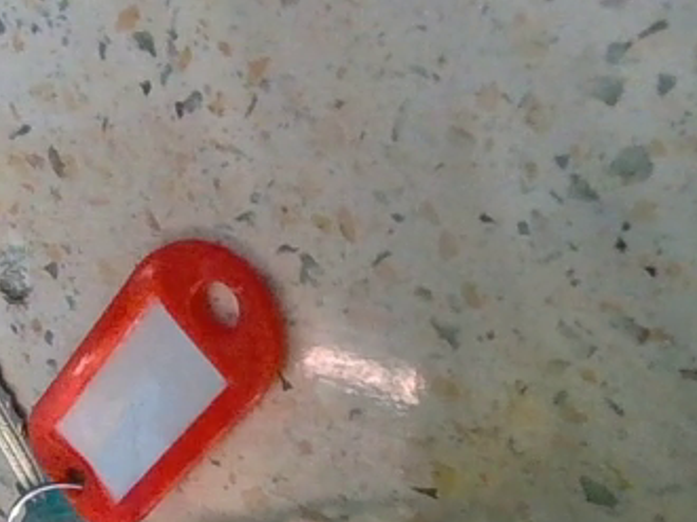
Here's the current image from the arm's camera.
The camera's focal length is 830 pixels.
The breadth of the red oval plastic key tag at <172, 366> is about 2.1 cm.
